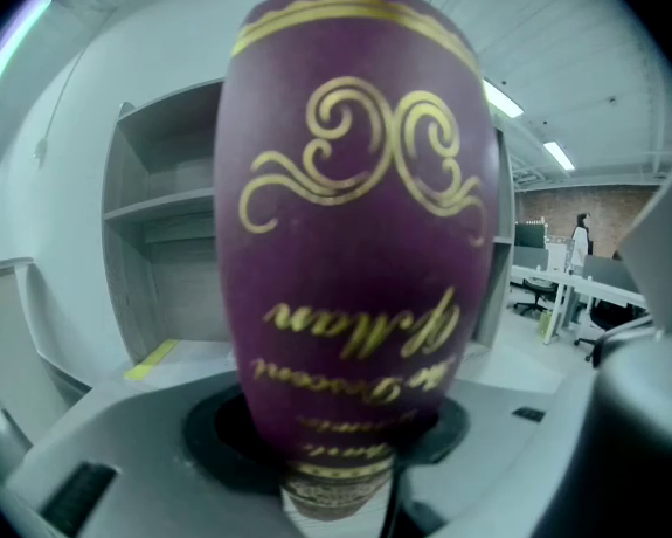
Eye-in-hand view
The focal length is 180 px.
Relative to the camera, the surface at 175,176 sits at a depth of 11.2 in.
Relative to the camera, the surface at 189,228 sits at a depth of 12.0 in.
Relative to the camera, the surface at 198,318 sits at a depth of 13.8 in.
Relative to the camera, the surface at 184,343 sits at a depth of 13.2 in.
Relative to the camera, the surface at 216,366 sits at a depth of 11.0 in.
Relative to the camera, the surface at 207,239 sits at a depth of 13.0 in.
